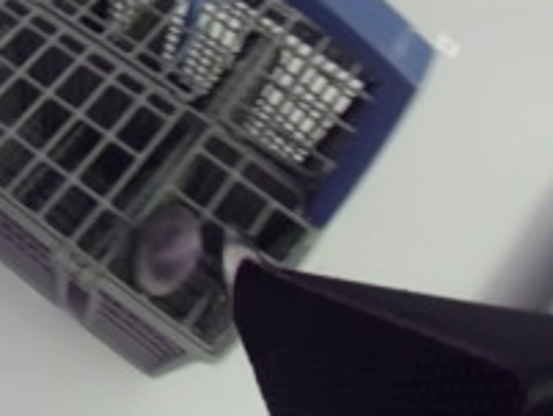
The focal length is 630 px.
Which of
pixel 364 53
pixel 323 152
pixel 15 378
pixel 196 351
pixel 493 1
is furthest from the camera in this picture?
pixel 493 1

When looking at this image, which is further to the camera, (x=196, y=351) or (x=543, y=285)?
(x=543, y=285)

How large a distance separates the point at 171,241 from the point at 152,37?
9.1 cm

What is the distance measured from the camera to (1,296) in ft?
0.977

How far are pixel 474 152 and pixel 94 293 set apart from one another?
0.299 meters

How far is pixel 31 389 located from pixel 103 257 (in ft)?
0.417

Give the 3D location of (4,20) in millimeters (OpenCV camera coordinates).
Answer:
(-108, -75, 226)

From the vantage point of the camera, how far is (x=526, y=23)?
0.503 m

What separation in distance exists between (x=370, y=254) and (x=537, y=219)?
14.7 centimetres

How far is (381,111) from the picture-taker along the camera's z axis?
0.554 ft

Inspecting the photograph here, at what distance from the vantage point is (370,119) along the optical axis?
0.572 ft

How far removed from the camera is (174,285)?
200 millimetres

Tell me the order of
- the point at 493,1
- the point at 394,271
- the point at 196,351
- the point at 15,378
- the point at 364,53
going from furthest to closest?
the point at 493,1
the point at 394,271
the point at 15,378
the point at 196,351
the point at 364,53

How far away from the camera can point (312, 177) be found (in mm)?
235

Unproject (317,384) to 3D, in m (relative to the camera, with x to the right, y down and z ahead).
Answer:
(0.007, 0.024, 0.086)

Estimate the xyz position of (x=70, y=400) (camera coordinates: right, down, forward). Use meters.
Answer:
(-0.097, 0.099, 0.293)

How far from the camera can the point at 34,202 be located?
20.7 centimetres

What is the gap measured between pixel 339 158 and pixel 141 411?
0.180 m

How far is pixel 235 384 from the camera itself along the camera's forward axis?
324 mm

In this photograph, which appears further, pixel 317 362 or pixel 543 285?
pixel 543 285

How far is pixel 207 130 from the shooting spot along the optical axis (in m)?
0.230

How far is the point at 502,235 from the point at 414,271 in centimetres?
8.0

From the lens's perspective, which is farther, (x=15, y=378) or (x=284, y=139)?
(x=15, y=378)
